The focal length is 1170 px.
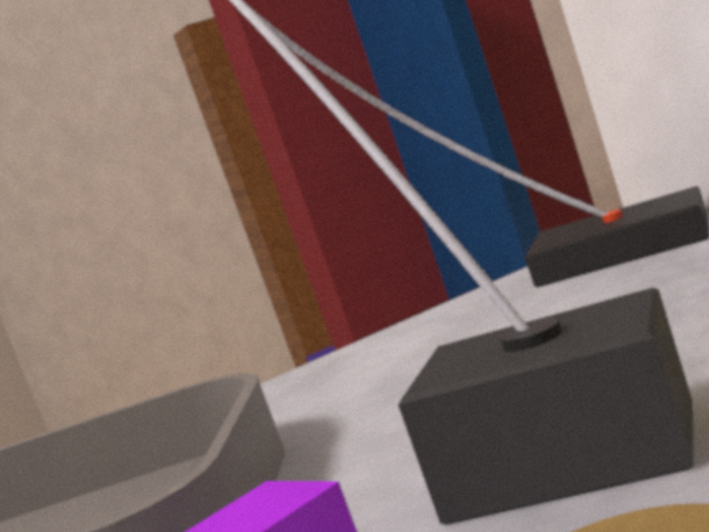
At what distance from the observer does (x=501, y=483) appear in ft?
1.461

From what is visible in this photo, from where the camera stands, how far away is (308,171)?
77.87 inches

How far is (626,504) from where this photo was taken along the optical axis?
0.416 metres

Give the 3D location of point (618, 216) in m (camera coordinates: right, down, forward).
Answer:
(0.193, -0.036, 0.848)

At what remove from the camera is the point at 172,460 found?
0.691m

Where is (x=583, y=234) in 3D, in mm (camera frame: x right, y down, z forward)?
(165, -22, 833)

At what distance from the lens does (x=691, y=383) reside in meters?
0.519

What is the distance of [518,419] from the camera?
43.8 cm

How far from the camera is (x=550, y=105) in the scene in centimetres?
216.3

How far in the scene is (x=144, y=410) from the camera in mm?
687

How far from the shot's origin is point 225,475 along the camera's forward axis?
1.668 feet
